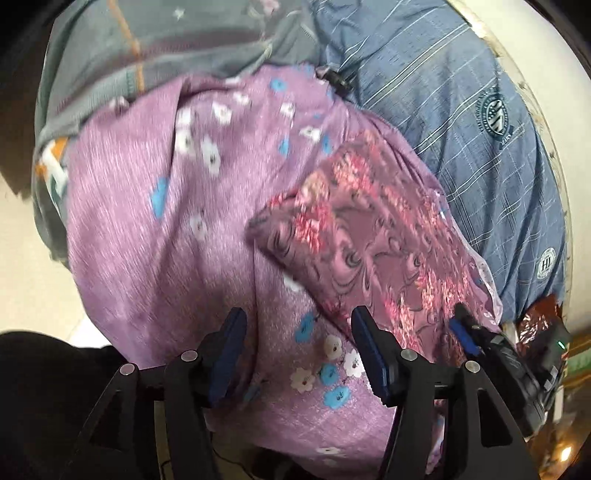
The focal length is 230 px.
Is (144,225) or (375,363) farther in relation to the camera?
(144,225)

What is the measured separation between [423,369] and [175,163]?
0.542ft

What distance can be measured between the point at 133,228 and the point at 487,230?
0.674 meters

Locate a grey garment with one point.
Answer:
(148, 44)

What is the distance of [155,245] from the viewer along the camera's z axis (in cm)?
10.8

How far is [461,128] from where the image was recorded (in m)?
0.355

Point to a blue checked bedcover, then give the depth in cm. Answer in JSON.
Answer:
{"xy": [462, 111], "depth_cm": 33.4}

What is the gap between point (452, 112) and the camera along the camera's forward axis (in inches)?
13.56

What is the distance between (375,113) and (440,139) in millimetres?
158

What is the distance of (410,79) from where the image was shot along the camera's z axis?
0.336 meters

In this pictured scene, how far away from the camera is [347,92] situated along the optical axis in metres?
0.382

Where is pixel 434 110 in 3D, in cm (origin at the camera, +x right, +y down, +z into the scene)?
(29.3, -30.7, 35.5)

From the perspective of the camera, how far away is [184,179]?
0.413ft

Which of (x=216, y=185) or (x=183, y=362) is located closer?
(x=183, y=362)

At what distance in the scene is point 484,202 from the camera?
0.413m

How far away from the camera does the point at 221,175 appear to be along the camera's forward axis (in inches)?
6.27

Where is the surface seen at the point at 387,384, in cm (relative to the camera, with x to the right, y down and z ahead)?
(3.1, 4.7, 6.6)

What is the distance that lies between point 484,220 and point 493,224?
34mm

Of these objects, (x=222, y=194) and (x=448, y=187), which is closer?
(x=222, y=194)
